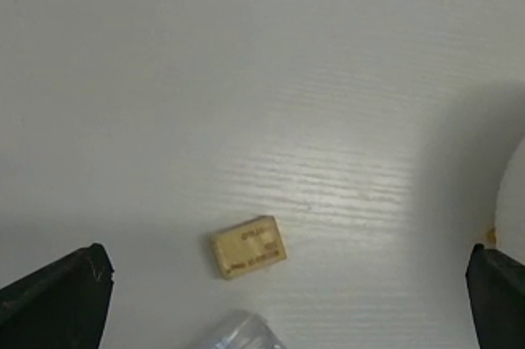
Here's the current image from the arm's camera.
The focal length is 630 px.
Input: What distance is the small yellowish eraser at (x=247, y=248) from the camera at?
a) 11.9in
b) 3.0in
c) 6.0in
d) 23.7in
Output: a
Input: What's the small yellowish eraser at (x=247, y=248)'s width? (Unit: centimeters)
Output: 2.3cm
